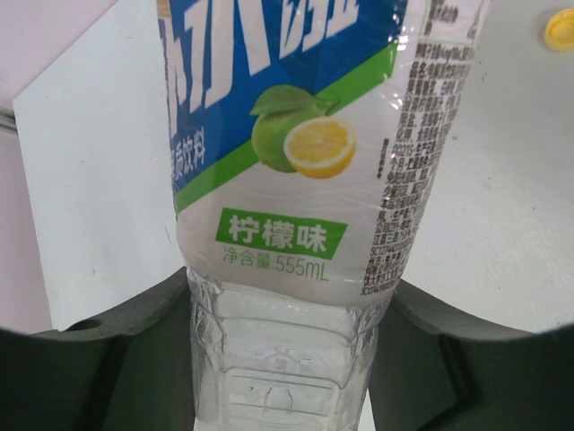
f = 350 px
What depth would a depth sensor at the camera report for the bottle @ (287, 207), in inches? approx. 2.9 inches
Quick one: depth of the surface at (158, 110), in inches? approx. 18.6 inches
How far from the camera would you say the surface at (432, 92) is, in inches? approx. 2.5 inches
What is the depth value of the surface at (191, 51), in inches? approx. 2.5 inches
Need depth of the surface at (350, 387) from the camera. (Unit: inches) approx. 3.9 inches
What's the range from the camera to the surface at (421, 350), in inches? approx. 2.9 inches
